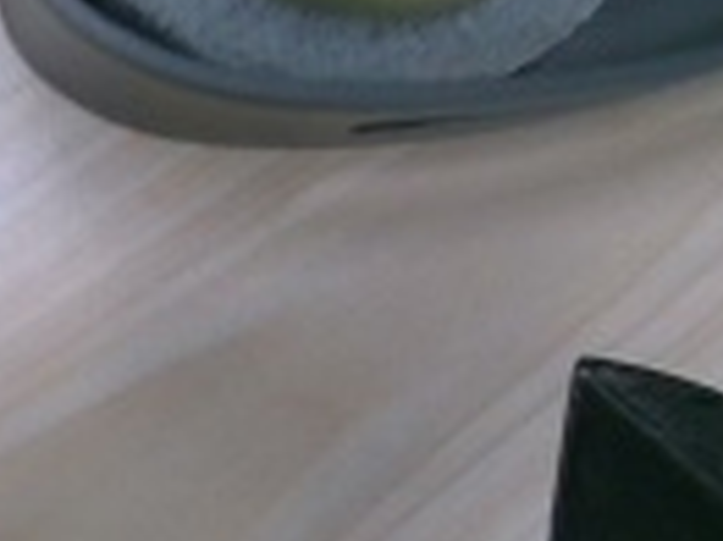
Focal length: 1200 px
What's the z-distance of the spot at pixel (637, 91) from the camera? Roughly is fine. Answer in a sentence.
I'd estimate 185 mm.

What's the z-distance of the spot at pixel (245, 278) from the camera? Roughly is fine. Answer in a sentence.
I'd estimate 182 mm.

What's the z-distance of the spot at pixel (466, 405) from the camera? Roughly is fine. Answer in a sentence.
I'd estimate 193 mm.

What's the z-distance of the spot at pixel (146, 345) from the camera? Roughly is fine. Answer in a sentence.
I'd estimate 177 mm.

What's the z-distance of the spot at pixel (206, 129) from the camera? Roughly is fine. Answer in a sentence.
I'd estimate 164 mm.

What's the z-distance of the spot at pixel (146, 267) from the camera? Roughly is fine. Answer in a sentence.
I'd estimate 178 mm.

